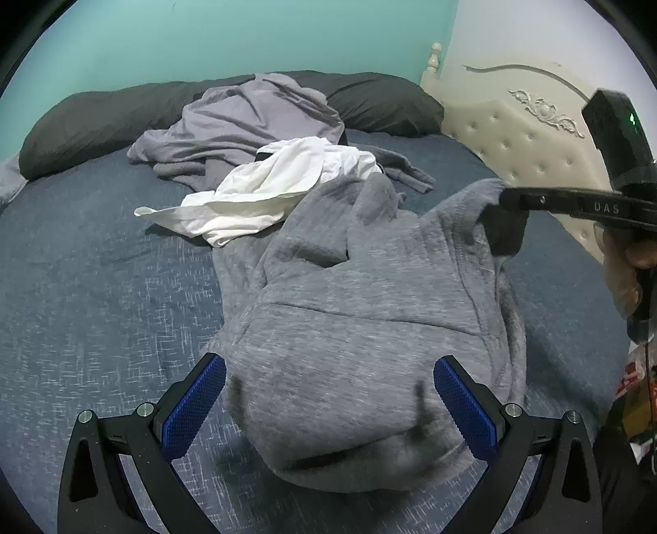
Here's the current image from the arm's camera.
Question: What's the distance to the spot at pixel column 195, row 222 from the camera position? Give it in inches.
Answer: 11.5

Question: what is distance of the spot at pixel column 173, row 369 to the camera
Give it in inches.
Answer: 7.7

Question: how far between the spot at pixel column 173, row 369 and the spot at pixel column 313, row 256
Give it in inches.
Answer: 7.7

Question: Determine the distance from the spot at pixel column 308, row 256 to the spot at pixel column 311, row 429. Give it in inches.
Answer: 7.9

